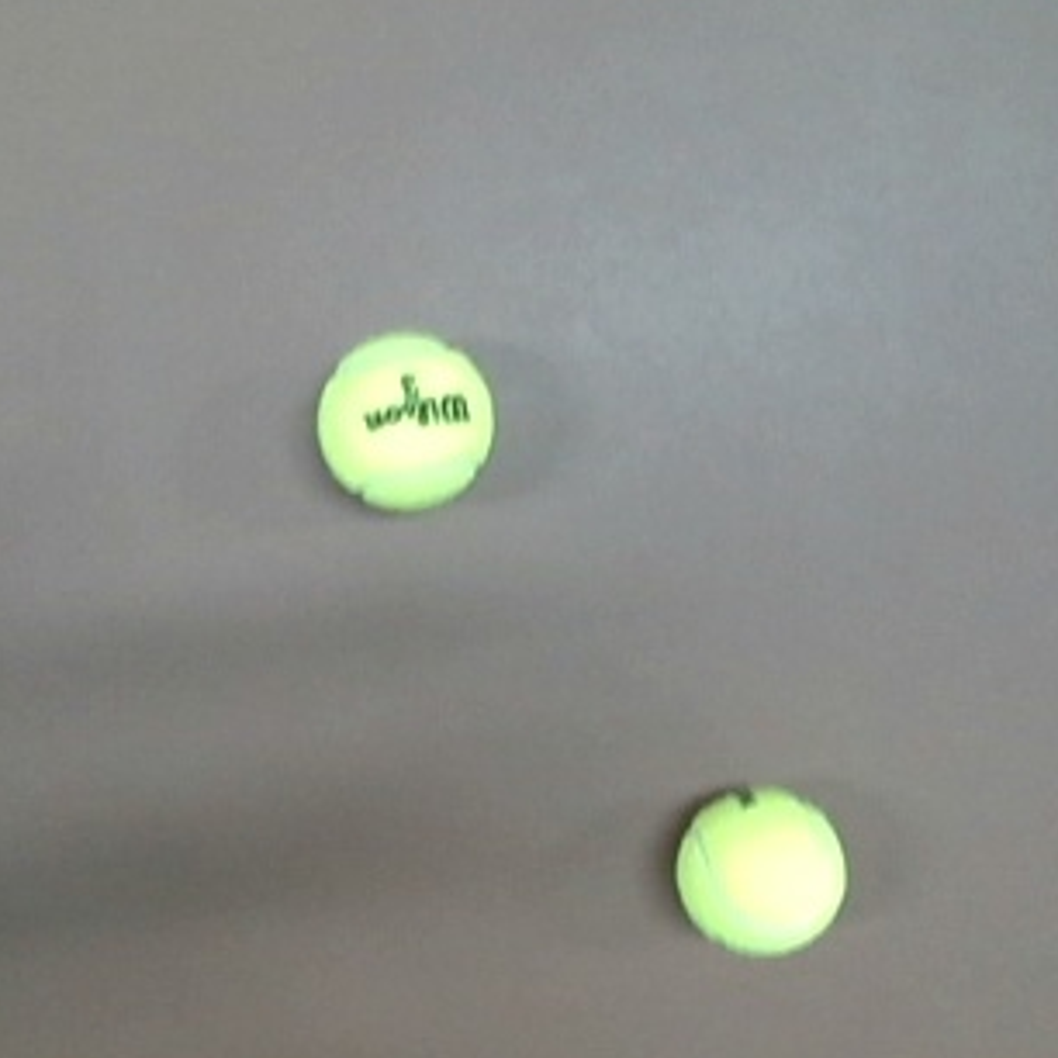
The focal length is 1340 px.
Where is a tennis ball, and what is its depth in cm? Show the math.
Position in the image: (402, 413)
Edge pixels: (406, 333), (406, 509)
Size in the image = 509 - 333 = 176 px
Physical size ≈ 6.7 cm
Distance from the camera = focal length * physical size / size in the image = 1340 * 6.7 / 176 = 51.0 cm
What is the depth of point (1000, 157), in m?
0.544
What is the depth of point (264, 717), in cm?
58.1
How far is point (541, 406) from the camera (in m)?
0.561
